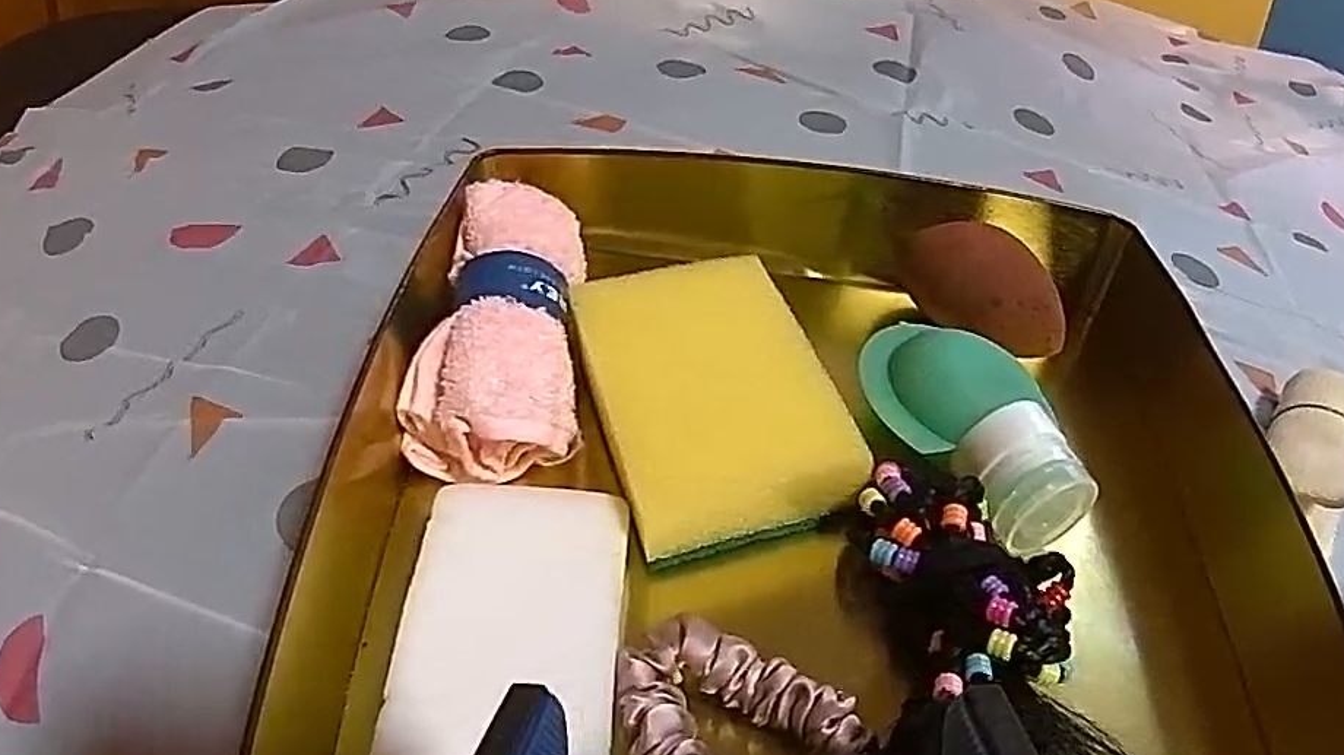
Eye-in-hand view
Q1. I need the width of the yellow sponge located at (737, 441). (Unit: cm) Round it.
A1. About 7 cm

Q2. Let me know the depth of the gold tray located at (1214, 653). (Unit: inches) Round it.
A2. About 10 in

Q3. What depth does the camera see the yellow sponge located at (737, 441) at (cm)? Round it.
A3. About 26 cm

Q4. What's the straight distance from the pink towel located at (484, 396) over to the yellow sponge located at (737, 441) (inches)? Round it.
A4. About 3 in

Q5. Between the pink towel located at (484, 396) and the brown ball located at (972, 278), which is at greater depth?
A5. The brown ball

